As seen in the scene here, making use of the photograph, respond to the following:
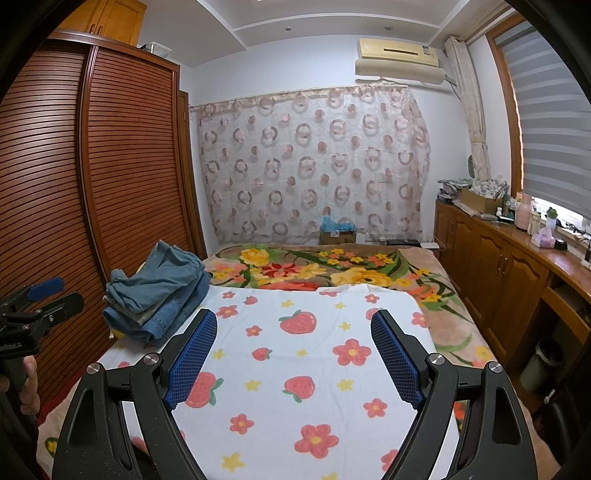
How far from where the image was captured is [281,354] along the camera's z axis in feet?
1.487

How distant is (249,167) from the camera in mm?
2246

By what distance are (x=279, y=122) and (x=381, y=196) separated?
3.967 feet

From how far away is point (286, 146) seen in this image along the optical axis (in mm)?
2123

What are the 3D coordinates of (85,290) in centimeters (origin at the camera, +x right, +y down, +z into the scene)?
(-78.7, 12.8, 66.1)

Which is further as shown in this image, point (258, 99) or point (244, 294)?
point (258, 99)

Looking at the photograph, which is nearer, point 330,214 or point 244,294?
point 244,294

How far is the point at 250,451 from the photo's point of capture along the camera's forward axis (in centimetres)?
25.8

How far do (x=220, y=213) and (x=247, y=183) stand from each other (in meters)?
0.457

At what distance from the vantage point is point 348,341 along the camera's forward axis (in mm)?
470

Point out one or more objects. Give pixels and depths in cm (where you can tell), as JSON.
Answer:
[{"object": "cardboard box", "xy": [338, 236], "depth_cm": 213.5}, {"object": "bin", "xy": [543, 362]}]

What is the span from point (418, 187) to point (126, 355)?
246.5 centimetres

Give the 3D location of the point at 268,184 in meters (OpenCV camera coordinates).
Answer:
(-0.226, -0.719, 2.291)

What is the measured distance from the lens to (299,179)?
2.228 metres

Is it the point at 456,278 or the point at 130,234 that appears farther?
the point at 456,278

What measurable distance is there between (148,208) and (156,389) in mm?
1232

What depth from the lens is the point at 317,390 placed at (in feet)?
1.193

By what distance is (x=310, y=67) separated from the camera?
5.783ft
